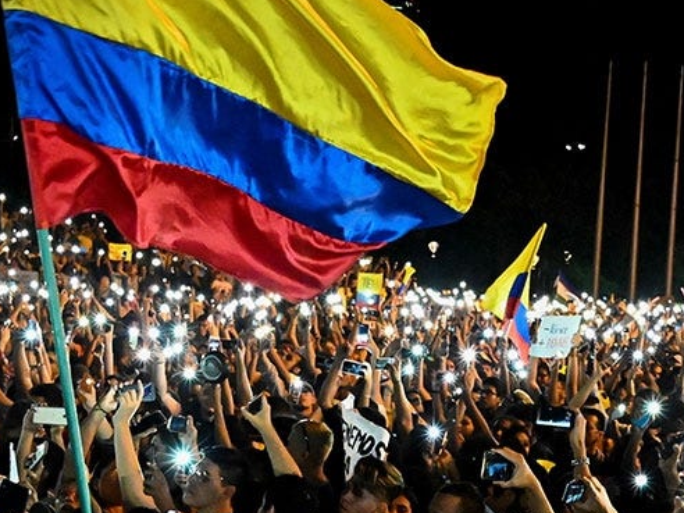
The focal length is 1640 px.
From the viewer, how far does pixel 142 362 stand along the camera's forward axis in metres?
12.2

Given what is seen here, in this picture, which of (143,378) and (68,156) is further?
(143,378)

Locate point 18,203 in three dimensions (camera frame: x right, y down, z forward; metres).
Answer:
(-8.57, -1.40, 43.64)

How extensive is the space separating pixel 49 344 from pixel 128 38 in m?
10.9

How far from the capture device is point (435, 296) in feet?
85.0

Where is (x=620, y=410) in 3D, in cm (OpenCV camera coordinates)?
(207, 115, 1222)

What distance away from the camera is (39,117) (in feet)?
18.9

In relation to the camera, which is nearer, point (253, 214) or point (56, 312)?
point (56, 312)

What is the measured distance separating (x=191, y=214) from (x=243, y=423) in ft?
10.9

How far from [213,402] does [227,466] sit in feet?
11.2

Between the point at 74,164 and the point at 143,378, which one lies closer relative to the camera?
the point at 74,164

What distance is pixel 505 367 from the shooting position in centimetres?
1407

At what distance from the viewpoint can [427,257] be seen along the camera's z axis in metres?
48.9

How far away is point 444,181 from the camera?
682 cm

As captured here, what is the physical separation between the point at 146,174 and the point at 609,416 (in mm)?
6615

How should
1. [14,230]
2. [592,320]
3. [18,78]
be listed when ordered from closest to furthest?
1. [18,78]
2. [592,320]
3. [14,230]

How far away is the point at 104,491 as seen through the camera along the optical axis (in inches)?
279

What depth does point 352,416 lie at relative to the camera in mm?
8296

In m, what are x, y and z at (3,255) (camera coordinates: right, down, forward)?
(-5.40, -0.02, 26.24)

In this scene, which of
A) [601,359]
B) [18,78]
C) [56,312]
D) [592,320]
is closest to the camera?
[56,312]

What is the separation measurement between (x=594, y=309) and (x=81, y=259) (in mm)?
8331

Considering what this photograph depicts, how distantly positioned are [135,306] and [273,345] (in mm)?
3782

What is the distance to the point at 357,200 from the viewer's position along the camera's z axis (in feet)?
22.3
